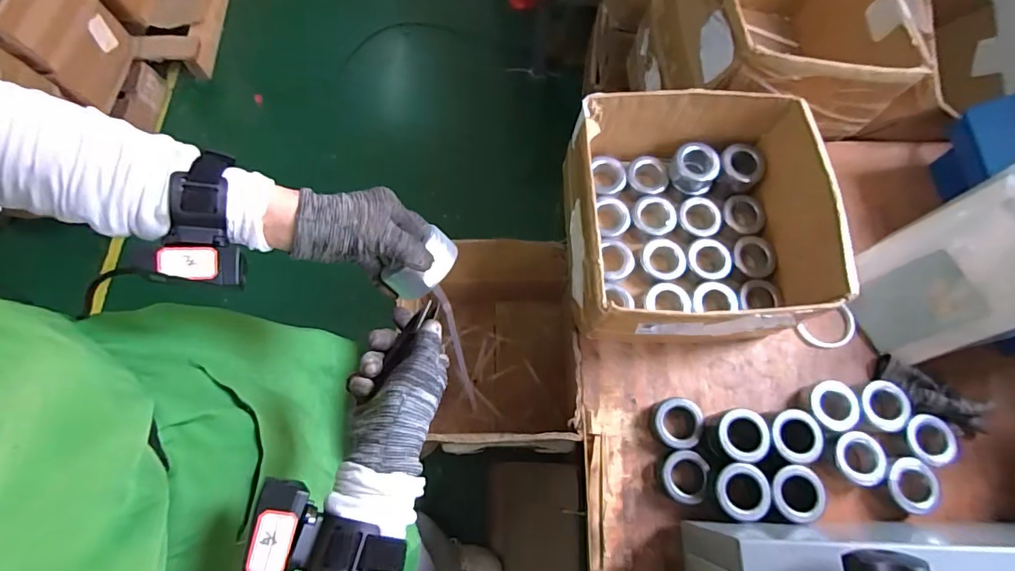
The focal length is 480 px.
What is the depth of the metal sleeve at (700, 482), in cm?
67.1
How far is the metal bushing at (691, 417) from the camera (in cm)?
69.2
